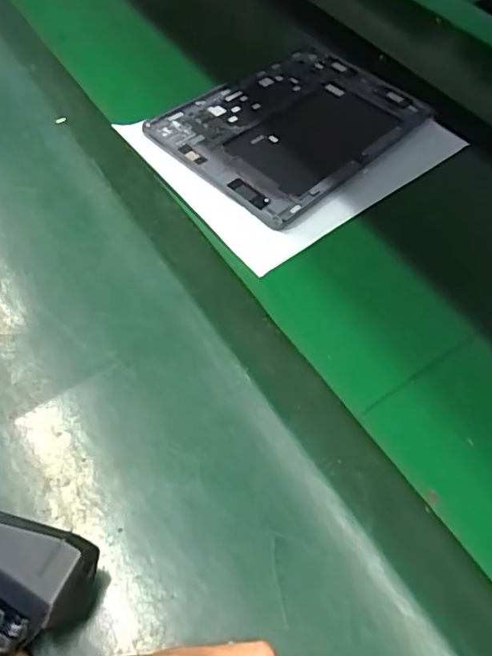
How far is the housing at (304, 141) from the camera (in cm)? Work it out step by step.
Edge pixels: (144, 132), (430, 112)
Actual size ~ 27.7 cm
Apparent size = sqrt((430 - 144)**2 + (132 - 112)**2) = 287 px
Focal length ~ 540 px
Distance = focal length * actual size / apparent size = 540 * 27.7 / 287 = 52.1 cm
